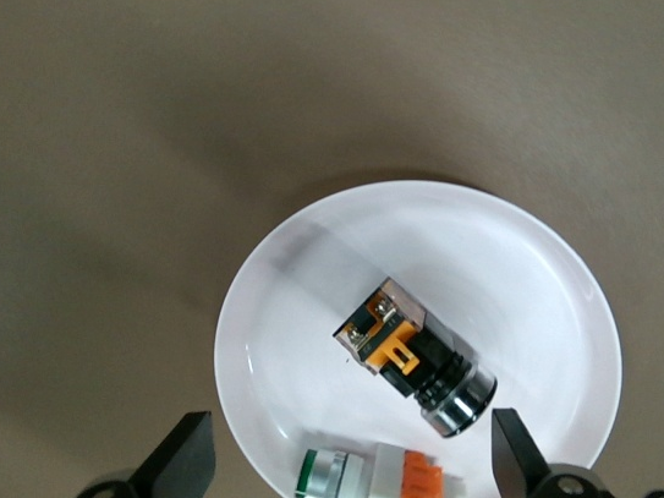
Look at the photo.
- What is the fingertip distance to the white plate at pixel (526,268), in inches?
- 4.0 inches.
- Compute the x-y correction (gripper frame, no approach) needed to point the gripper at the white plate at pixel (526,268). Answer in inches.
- 3.0 inches right, 1.7 inches up.
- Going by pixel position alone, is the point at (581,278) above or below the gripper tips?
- Above.
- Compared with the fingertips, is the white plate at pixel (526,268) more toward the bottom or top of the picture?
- Top.
